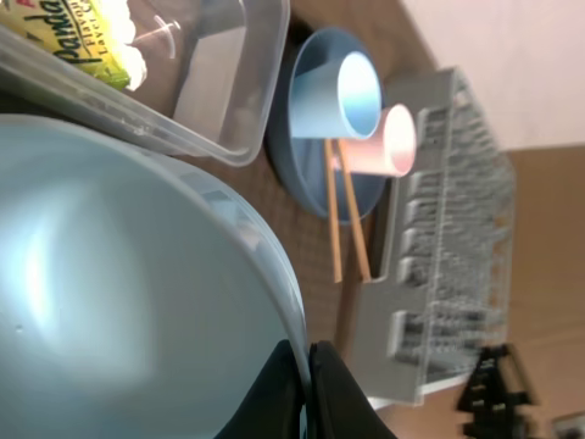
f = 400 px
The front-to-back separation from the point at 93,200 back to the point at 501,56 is 59.7cm.
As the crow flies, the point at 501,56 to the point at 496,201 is 34.2cm.
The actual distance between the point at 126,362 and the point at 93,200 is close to 5.7cm.
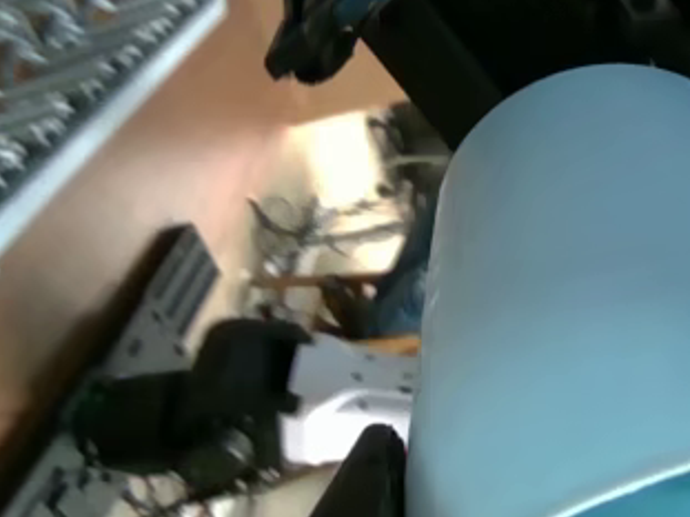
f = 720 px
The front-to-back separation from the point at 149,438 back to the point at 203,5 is 24.5cm.
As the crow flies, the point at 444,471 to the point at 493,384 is 0.9cm.
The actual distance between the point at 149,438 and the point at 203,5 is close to 42.9cm.
